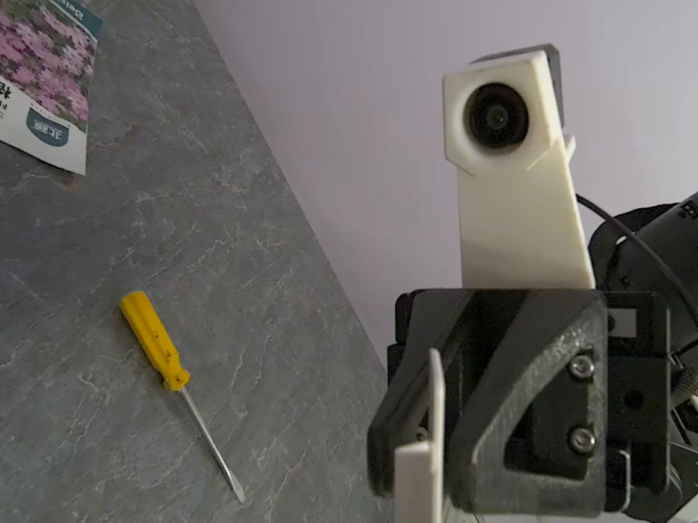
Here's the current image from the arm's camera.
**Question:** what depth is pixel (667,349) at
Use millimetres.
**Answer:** 134 millimetres

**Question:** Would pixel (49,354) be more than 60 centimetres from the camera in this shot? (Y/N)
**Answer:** N

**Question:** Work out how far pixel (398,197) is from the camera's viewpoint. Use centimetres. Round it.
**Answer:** 65 centimetres

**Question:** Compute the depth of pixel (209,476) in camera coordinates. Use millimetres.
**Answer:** 365 millimetres

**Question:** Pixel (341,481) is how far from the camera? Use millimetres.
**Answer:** 483 millimetres

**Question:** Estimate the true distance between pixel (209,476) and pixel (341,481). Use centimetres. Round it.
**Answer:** 16 centimetres

